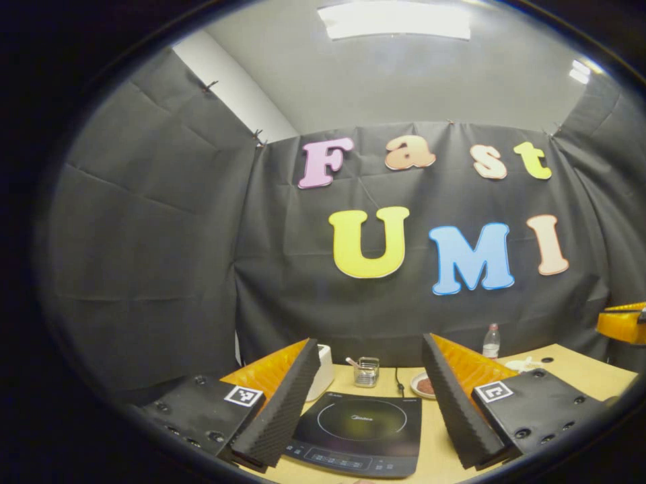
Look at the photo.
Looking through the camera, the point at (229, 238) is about 105.9 centimeters away.
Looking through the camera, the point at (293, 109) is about 255.5 centimeters away.
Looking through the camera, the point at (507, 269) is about 64.6 centimeters away.
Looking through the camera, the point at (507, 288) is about 62.7 centimeters away.
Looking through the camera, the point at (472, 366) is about 7.2 centimeters away.
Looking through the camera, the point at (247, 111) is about 191.2 centimeters away.
